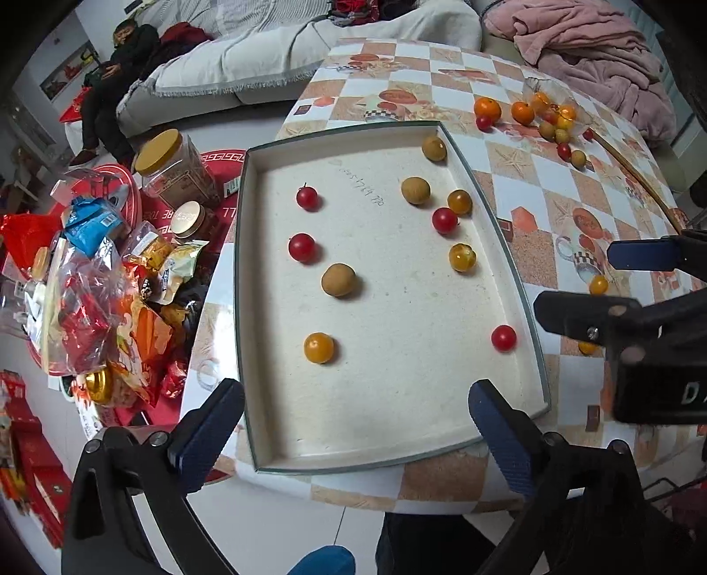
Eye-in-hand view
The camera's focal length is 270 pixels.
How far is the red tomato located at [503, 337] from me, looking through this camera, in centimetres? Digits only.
18.5

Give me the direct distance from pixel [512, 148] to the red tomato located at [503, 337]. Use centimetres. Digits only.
24.9

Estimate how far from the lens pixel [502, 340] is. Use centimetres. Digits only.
18.5

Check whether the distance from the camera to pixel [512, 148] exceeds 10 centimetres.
yep

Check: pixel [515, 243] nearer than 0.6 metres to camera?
yep

